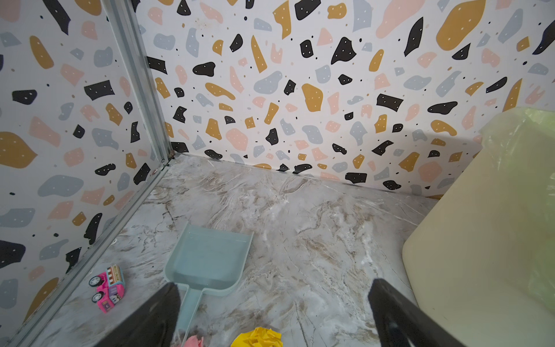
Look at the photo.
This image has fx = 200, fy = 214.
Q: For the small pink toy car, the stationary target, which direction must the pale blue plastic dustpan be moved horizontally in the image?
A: left
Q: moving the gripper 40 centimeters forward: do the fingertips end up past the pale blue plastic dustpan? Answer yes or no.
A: yes
